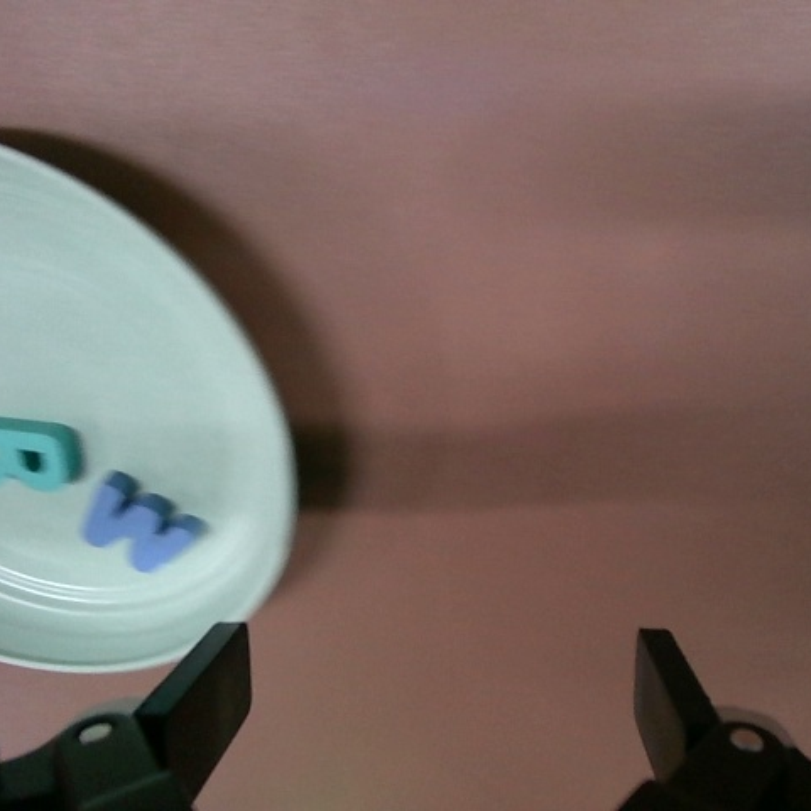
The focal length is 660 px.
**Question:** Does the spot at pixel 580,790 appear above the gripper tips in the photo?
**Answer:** No.

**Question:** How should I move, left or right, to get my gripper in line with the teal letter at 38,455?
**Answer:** Left.

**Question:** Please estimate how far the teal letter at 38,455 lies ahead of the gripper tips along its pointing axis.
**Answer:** 0.075 metres.

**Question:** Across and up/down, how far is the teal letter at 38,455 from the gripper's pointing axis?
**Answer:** Left 0.152 metres; up 0.040 metres.

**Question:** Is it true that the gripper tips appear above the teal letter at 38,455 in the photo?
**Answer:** No.

